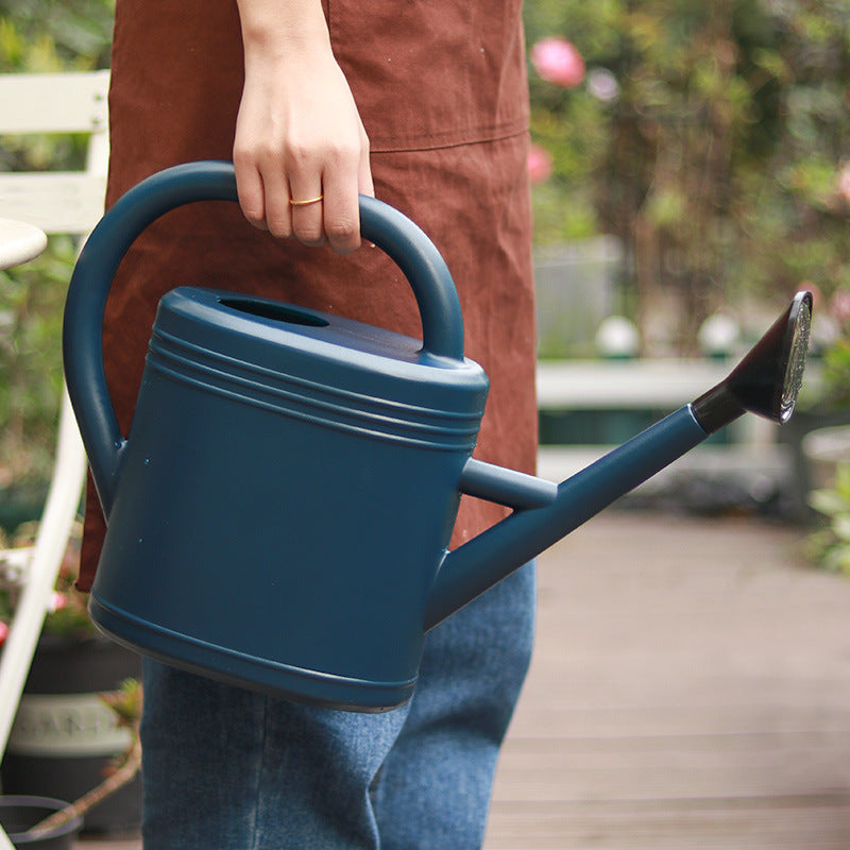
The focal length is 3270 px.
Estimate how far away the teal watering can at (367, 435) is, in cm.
171.3
